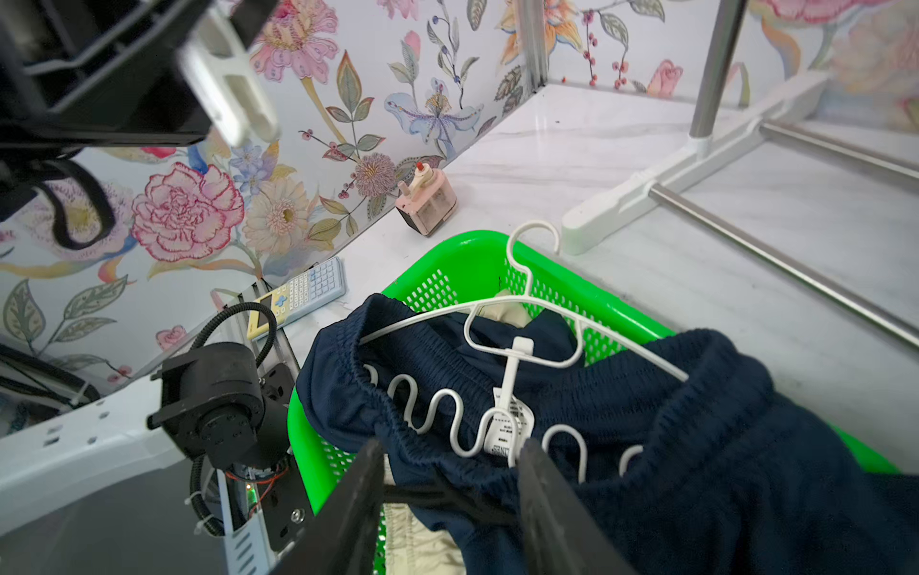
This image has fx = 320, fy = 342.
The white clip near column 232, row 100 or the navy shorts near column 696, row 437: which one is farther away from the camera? the navy shorts
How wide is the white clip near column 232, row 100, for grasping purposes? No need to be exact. 2 centimeters
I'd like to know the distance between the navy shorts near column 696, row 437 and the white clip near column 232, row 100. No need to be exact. 24 centimeters
